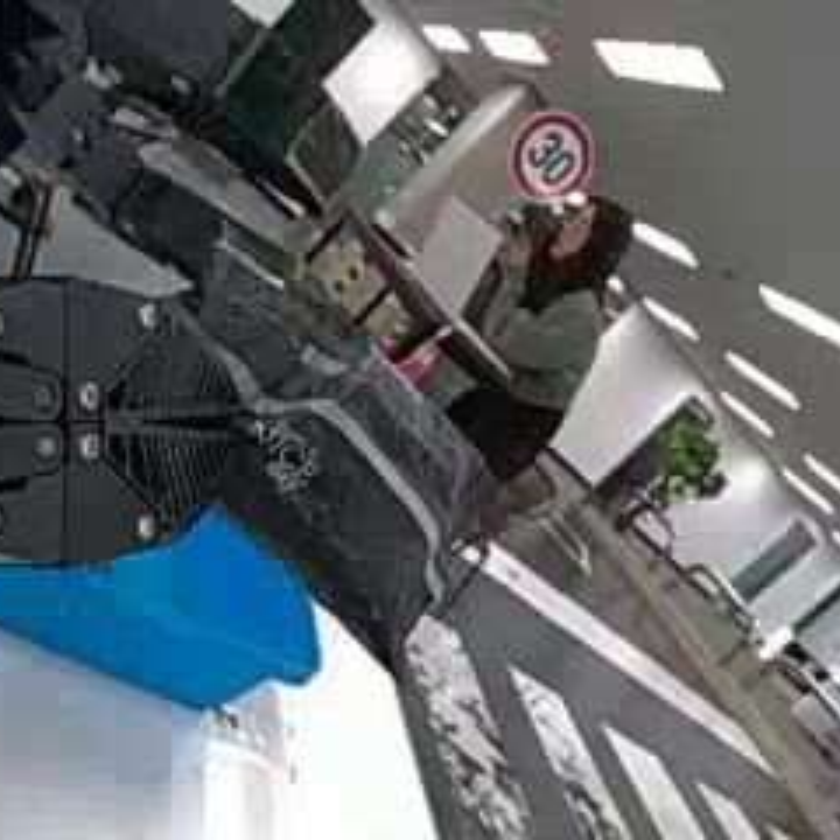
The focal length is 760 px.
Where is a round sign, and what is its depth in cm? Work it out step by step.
Pixel: (551, 162)
Endpoints: (511, 169), (591, 143)
Size in pixels = sqrt((591 - 511)^2 + (169 - 143)^2) = 84 px
Physical size ≈ 40.5 cm
Depth = focal length * physical size / size in pixels = 760 * 40.5 / 84 = 366.4 cm
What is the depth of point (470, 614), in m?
3.41
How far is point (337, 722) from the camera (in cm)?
58.3
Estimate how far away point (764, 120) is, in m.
3.74
